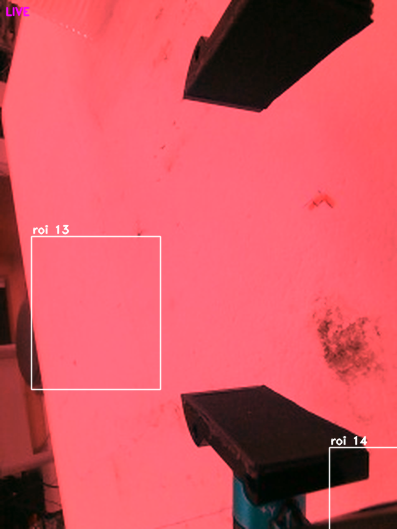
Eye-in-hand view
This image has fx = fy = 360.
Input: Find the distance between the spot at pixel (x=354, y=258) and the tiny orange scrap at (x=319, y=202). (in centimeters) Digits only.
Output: 2.7
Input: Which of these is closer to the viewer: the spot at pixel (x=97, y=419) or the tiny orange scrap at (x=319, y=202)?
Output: tiny orange scrap at (x=319, y=202)
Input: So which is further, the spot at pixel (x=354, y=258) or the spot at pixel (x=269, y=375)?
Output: spot at pixel (x=269, y=375)
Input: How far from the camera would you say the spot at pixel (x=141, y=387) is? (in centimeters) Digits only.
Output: 23.6
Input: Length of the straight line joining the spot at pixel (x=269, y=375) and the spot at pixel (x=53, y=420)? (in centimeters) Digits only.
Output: 29.8
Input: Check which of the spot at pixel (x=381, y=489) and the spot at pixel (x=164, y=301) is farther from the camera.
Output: spot at pixel (x=164, y=301)
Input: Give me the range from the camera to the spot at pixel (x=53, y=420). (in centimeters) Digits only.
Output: 36.3
